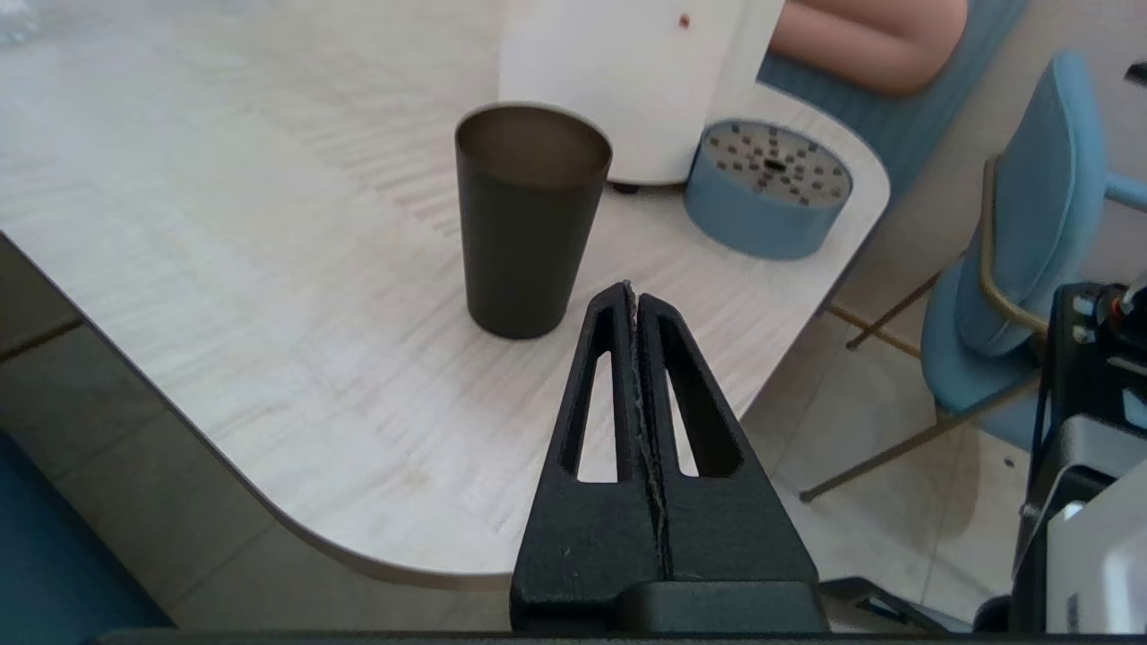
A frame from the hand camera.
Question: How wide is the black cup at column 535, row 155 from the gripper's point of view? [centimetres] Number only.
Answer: 7.1

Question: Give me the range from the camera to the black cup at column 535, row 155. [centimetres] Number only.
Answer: 32.7

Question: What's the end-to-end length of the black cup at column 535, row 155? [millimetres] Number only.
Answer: 136

